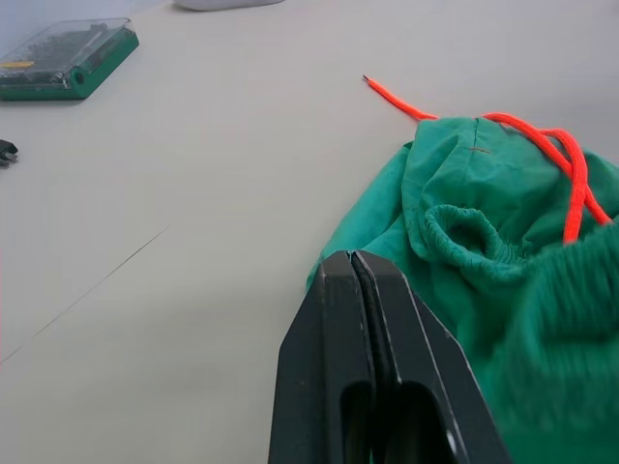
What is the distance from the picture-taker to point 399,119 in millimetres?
297

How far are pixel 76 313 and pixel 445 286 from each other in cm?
18.8

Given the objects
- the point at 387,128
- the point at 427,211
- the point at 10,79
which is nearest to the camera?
the point at 427,211

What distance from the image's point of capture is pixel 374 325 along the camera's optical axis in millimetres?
66

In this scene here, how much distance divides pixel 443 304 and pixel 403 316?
0.094 metres

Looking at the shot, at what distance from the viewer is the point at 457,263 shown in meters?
0.149

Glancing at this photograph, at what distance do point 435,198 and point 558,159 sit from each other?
2.81 inches

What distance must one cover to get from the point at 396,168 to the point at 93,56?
0.361 meters

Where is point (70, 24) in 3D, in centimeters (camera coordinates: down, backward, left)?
(-26.5, -48.0, 30.7)

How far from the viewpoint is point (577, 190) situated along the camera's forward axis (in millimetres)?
172

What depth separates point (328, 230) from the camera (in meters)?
0.225

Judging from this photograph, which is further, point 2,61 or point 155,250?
point 2,61

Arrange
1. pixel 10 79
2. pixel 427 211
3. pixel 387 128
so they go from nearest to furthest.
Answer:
pixel 427 211 → pixel 387 128 → pixel 10 79

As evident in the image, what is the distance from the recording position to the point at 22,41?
450mm

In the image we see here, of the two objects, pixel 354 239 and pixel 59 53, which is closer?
pixel 354 239

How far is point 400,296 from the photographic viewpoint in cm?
7.0

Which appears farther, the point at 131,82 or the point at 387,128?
the point at 131,82

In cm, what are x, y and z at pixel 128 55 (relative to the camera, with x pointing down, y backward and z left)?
(-21.5, -45.8, 22.1)

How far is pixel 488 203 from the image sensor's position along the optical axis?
178 mm

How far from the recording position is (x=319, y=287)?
73 mm

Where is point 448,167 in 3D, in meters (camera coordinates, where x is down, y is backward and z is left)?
(-0.031, -0.184, -0.068)

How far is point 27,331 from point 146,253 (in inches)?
2.79

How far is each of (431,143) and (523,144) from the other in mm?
49
